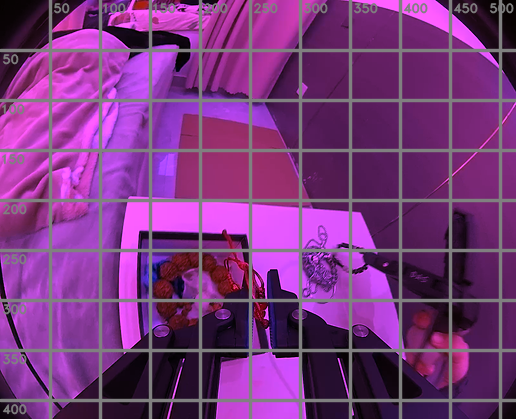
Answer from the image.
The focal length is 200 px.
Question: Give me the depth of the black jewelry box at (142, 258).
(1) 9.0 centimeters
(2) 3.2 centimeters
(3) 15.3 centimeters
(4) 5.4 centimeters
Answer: (3)

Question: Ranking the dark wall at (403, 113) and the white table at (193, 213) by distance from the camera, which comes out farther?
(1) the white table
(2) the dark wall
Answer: (2)

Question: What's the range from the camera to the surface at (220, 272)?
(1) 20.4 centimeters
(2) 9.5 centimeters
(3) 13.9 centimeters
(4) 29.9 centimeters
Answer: (1)

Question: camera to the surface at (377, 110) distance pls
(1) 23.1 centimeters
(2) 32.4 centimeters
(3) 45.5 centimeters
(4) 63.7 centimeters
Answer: (4)

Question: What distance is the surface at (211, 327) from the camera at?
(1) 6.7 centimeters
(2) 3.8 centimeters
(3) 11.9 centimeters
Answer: (1)

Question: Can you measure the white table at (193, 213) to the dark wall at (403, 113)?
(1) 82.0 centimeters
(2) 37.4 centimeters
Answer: (1)

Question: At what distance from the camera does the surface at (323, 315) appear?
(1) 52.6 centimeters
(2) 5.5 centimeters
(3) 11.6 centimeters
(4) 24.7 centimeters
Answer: (4)

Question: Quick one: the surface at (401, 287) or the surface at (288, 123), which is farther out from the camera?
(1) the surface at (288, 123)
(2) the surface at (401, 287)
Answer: (1)

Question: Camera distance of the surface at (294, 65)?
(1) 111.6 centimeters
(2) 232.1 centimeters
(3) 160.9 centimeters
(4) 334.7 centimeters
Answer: (1)

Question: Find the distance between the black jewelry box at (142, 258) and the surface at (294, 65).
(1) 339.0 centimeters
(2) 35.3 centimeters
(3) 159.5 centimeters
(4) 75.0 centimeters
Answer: (3)

